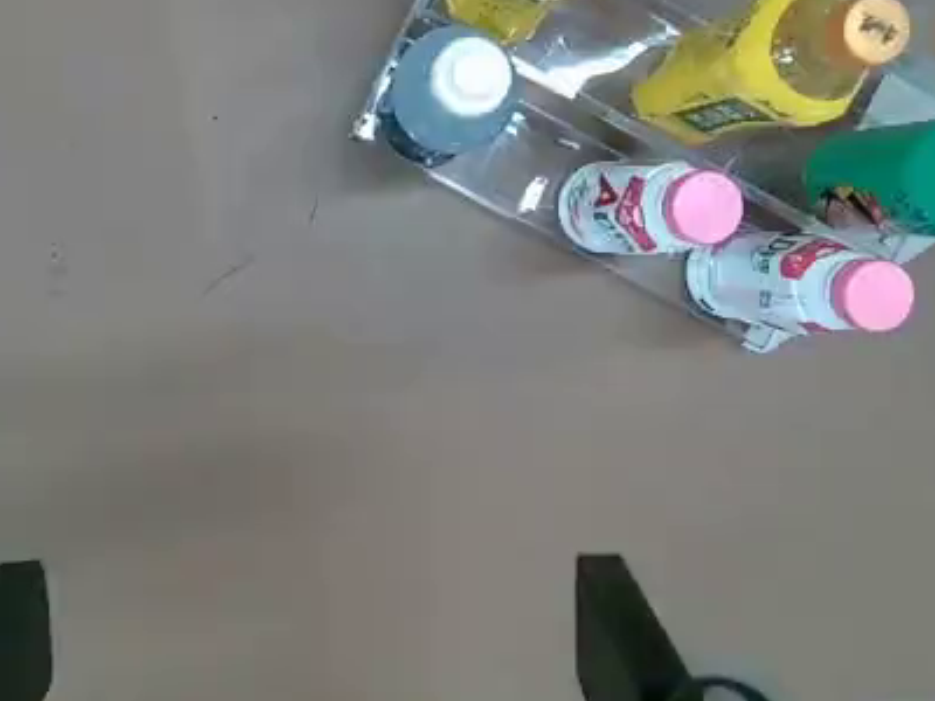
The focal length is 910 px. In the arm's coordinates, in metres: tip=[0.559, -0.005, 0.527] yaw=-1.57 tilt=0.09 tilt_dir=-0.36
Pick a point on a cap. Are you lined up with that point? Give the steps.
Cap: pixel (873, 290)
Spot straight below the gripper: (338, 299)
Error right in the picture ~ 0.292 m
Error up in the picture ~ 0.019 m
Picture right, in the arm's axes = (cos(yaw), sin(yaw)) = (cos(-1.57), sin(-1.57)) = (0.001, -1.000)
Picture up, in the arm's axes = (-sin(yaw), cos(yaw)) = (1.000, 0.001)
Move = error right * picture right + error up * picture up = 0.292 * (0.001, -1.000) + 0.019 * (1.000, 0.001) = (0.019, -0.292) m
New position = tip + move = (0.559, -0.005) + (0.019, -0.292) = (0.578, -0.297) m
Distance to move = sqrt(0.019**2 + (-0.292)**2) = 0.293 m
Lined up (within 0.02 m)? 0.293 >= 0.02, so no
